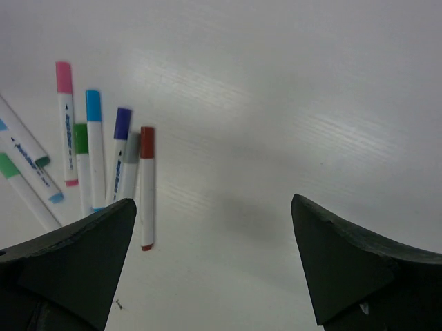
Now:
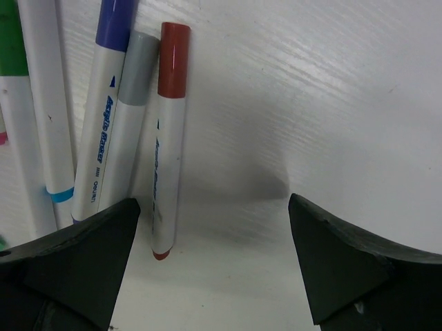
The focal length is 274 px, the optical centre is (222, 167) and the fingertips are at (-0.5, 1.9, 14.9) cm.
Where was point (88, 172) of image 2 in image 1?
[110, 196]
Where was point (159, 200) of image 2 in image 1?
[140, 211]
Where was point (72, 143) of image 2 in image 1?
[104, 183]
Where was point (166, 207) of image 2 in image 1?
[146, 216]
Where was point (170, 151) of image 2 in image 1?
[145, 185]
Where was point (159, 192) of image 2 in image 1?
[141, 207]
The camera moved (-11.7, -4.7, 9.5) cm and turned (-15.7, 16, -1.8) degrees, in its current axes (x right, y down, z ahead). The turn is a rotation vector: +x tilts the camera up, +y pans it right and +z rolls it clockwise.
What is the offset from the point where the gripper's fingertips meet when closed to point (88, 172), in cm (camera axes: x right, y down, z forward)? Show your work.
Same point in image 1: (110, 196)
Lens distortion: small
With the camera's turn undone = (110, 196) rotated by (15.7, -16, 1.8) degrees = (4, 113)
Disparity in x = 4 - 88 = -84 px
Pixels from centre = 4 - 222 = -218 px
Depth = (focal length × move right - pixels from centre × move ahead) / disparity = (274 × (-11.7) - (-218) × 9.5) / (-84) = (-3205.8 - (-2071)) / (-84) = -1134.8 / (-84) = 13.5 cm
Right of the camera = (x - centre x) × depth / focal length = (88 - 222) × 13.5 / 274 = -6.6 cm
Down from the camera = (y - centre y) × depth / focal length = (172 - 167) × 13.5 / 274 = 0.2 cm
From the fingertips = (right, down, depth) - fingertips = (-6.6, 0.2, 13.5) - (-0.5, 1.9, 14.9) = (-6.1, -1.7, -1.4) cm
Between the fingers? no
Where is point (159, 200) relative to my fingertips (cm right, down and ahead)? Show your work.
Same point in image 1: (140, 211)
Lens distortion: small
With the camera's turn undone = (140, 211) rotated by (15.7, -16, 1.8) degrees = (46, 131)
Disparity in x = 46 - 159 = -113 px
Pixels from centre = 46 - 222 = -176 px
Depth = (focal length × move right - pixels from centre × move ahead) / disparity = (274 × (-11.7) - (-176) × 9.5) / (-113) = (-3205.8 - (-1672)) / (-113) = -1533.8 / (-113) = 13.6 cm
Right of the camera = (x - centre x) × depth / focal length = (159 - 222) × 13.6 / 274 = -3.1 cm
Down from the camera = (y - centre y) × depth / focal length = (200 - 167) × 13.6 / 274 = 1.6 cm
From the fingertips = (right, down, depth) - fingertips = (-3.1, 1.6, 13.6) - (-0.5, 1.9, 14.9) = (-2.6, -0.3, -1.3) cm
Between the fingers? maybe
